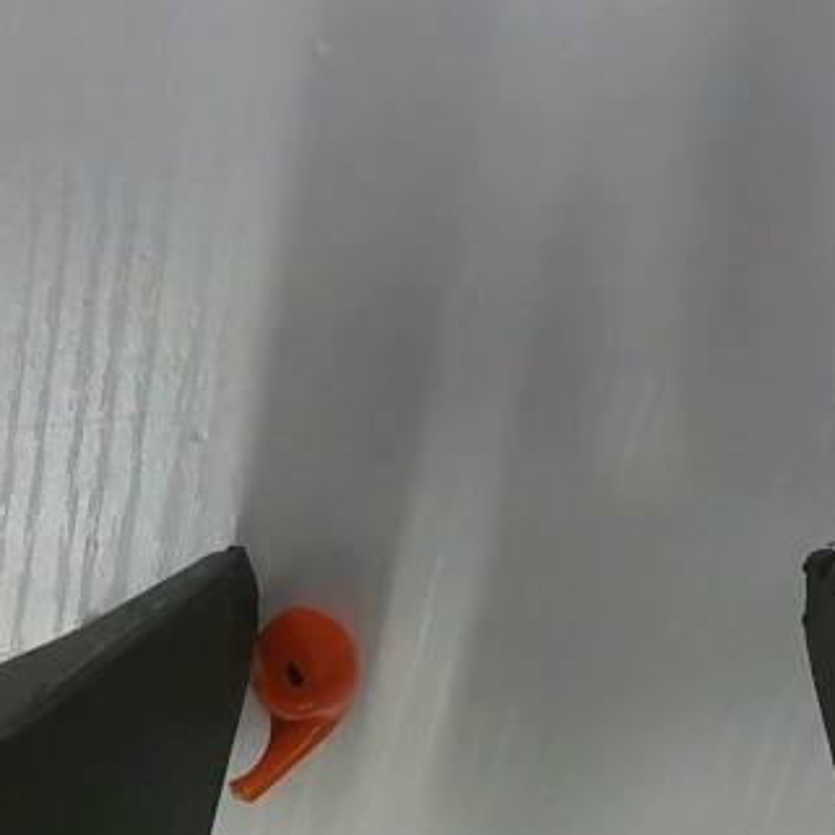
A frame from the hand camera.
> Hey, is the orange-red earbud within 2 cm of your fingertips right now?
No.
